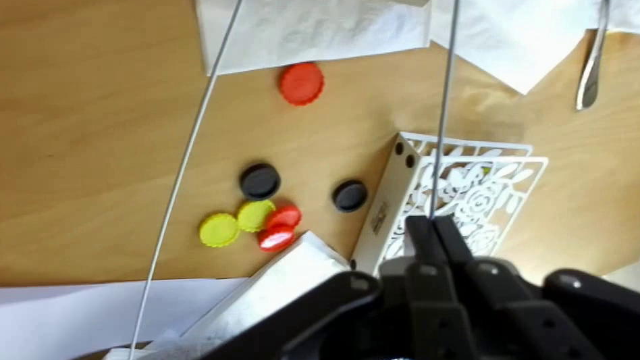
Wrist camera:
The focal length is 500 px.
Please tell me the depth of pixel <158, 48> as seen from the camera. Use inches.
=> Estimated at 12.1 in.
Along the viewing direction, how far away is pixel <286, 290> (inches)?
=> Depth: 19.1 in.
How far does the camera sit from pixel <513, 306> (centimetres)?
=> The depth is 10.2 cm.
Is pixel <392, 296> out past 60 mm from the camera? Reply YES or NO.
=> YES.
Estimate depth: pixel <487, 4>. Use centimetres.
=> I'd say 36.4 cm.
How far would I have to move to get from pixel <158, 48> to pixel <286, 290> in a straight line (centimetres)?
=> roughly 26.7 cm
